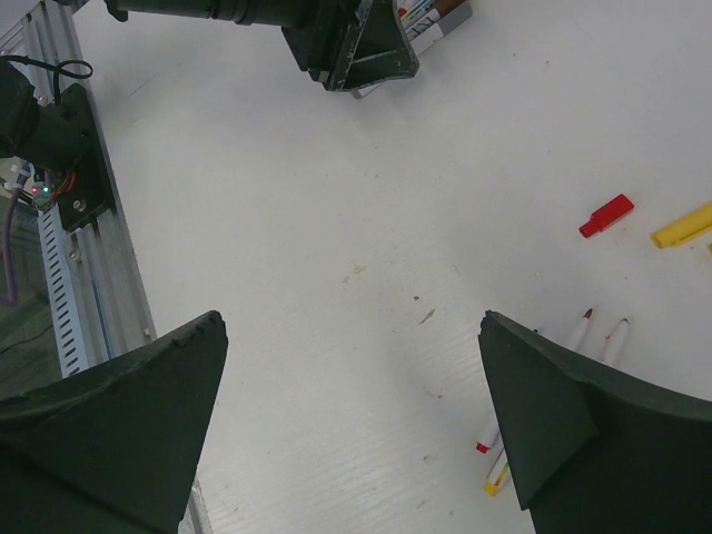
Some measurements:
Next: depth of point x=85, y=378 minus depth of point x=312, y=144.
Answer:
-31cm.
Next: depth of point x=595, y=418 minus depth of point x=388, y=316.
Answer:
-25cm.
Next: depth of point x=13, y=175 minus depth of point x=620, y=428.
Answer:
47cm.
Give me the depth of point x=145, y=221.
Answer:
45cm.
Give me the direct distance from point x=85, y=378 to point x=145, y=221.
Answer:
40cm.
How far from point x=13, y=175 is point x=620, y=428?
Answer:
69cm.
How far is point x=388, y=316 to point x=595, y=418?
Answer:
25cm.
